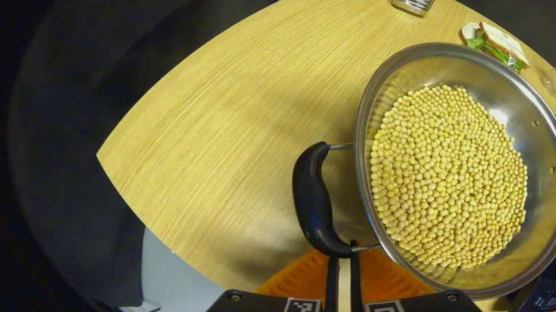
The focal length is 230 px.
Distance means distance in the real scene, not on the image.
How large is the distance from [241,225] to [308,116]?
0.126 meters

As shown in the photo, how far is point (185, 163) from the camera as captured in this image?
0.203 meters

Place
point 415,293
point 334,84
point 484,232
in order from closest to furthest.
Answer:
point 415,293
point 484,232
point 334,84

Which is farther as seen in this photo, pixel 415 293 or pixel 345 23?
pixel 345 23

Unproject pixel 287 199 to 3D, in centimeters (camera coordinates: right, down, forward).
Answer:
(0.7, 4.1, 18.3)

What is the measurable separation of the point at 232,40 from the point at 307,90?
0.147m

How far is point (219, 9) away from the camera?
57.0 centimetres

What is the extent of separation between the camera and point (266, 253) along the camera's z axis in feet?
0.552

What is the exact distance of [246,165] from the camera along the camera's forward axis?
0.647 feet

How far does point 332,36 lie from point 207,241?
0.987 feet

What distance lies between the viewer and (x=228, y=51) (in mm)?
258

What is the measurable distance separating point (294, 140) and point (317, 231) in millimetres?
111

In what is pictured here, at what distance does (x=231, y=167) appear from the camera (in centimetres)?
19.8

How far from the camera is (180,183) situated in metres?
0.197

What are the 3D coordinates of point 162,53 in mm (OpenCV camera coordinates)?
(-382, -326, 562)

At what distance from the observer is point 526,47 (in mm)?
240

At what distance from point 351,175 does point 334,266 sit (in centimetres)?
10.1

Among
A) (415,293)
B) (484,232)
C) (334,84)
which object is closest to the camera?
(415,293)

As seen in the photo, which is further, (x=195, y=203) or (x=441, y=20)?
(x=441, y=20)

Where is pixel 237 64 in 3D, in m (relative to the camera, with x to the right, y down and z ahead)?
(-0.054, -0.119, 0.246)

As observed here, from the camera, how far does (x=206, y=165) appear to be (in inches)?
7.91

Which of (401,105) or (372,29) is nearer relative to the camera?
(401,105)

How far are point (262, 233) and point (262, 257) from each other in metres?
0.023
